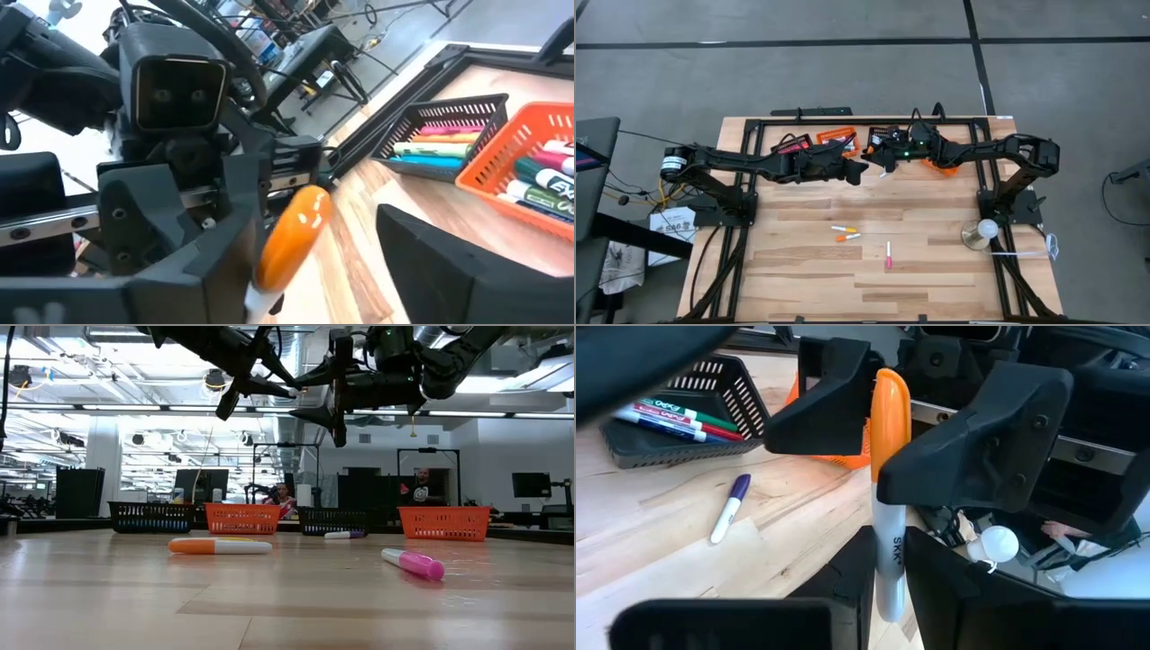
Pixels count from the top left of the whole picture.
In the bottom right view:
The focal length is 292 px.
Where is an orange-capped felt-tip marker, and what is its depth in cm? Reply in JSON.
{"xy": [888, 522], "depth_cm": 9.6}
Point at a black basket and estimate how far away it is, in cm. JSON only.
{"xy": [675, 421], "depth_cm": 29.6}
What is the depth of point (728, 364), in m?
0.34
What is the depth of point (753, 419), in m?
0.34
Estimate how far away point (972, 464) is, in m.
0.11
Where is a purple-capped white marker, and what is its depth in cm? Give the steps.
Location: (730, 506)
Edges: (713, 544), (747, 473)
Size in the image = sqrt((747 - 713)^2 + (544 - 473)^2) = 79 px
True size ≈ 8.7 cm
Distance from the camera = focal length * true size / size in the image = 292 * 8.7 / 79 = 32.2 cm
